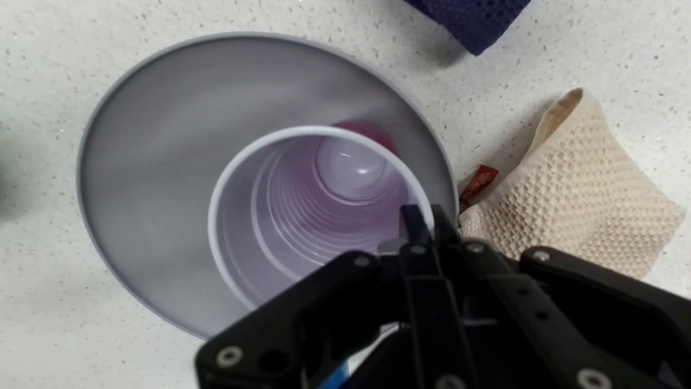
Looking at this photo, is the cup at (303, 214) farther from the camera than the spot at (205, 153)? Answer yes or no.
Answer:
No.
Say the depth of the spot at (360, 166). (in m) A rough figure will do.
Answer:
0.25 m.
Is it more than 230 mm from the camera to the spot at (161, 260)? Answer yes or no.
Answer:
Yes.
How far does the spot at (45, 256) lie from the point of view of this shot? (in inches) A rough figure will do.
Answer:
13 in.
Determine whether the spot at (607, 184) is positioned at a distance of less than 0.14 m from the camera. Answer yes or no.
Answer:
No.
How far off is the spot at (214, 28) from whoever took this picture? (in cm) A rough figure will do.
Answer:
24 cm.
